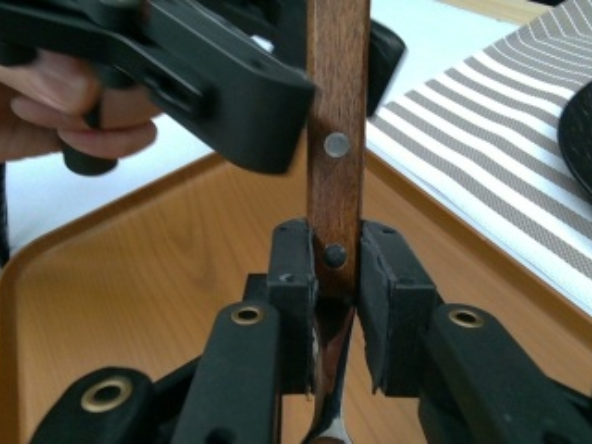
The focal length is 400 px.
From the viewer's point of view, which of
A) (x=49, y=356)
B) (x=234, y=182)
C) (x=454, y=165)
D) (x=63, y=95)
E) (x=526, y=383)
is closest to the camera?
(x=526, y=383)

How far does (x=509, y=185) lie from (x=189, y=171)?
9.12 inches

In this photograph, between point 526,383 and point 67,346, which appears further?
point 67,346

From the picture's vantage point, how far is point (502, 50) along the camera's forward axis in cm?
36.8

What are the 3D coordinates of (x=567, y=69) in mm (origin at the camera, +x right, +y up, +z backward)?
(223, 126, -330)

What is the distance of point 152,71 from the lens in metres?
0.094

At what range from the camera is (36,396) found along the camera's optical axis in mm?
220

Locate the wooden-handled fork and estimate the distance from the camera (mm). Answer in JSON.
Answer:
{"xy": [337, 139], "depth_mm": 83}

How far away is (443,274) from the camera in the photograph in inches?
8.71

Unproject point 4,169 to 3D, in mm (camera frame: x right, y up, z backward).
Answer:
(-294, 53, -401)

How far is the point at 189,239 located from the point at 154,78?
19.2cm

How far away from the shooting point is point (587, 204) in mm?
240

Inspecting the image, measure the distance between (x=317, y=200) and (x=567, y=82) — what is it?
0.331 meters

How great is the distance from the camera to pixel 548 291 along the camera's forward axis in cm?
19.3

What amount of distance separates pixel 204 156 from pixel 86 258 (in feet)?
0.381

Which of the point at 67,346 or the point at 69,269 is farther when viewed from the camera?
the point at 69,269

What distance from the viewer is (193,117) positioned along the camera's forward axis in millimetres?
92

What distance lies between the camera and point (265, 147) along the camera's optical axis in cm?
8.8
